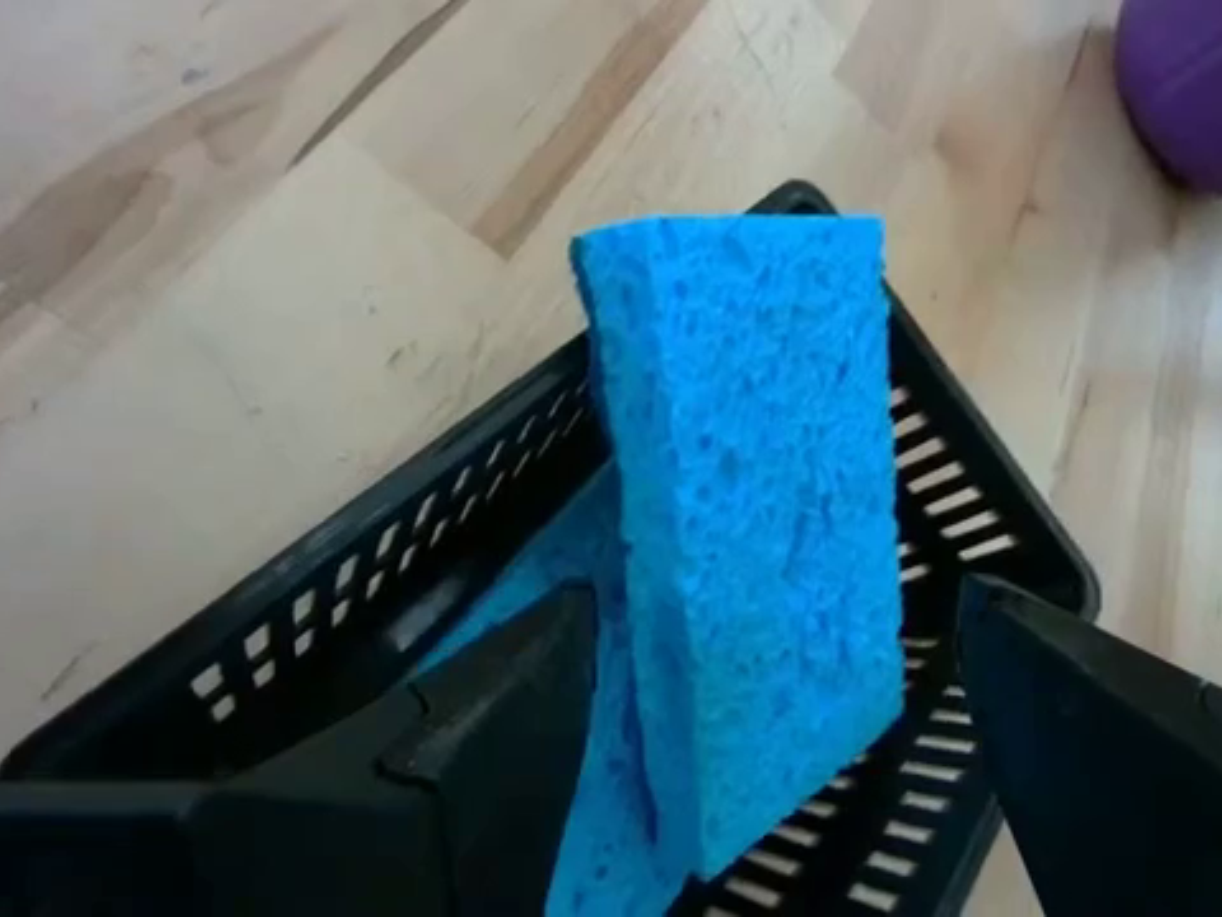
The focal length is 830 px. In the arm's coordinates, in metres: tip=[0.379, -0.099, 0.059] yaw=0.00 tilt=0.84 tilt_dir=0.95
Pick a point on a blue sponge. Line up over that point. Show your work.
Blue sponge: at (742, 510)
Going straight down, the gripper lands at: (732, 620)
Gap right in the picture ≈ 0.000 m
Gap up in the picture ≈ 0.016 m
Picture right, in the arm's axes = (cos(yaw), sin(yaw)) = (cos(0.00), sin(0.00)) = (1.000, 0.000)
Picture up, in the arm's axes = (-sin(yaw), cos(yaw)) = (0.000, 1.000)
Move = gap right × picture right + gap up × picture up = 0.000 × (1.000, 0.000) + 0.016 × (0.000, 1.000) = (0.000, 0.016) m
Goal = tip + move = (0.379, -0.099) + (0.000, 0.016) = (0.379, -0.083) m
Length of the move = √(0.000² + 0.016²) = 0.016 m
Lined up before moving (within 0.02 m)? 0.016 < 0.02, so yes
